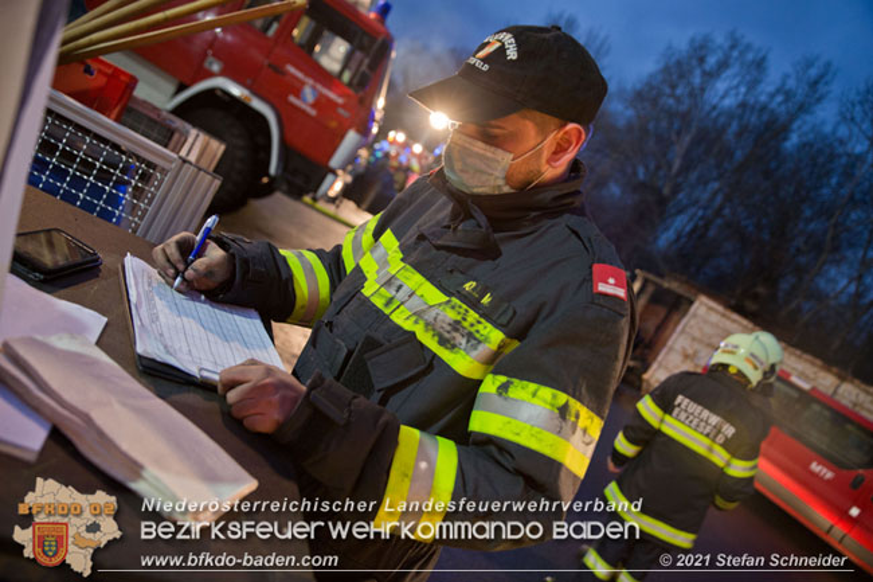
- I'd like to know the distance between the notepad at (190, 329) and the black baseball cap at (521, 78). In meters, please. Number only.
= 0.582
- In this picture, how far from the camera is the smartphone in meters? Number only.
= 0.826
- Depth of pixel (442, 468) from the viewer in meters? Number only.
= 0.765
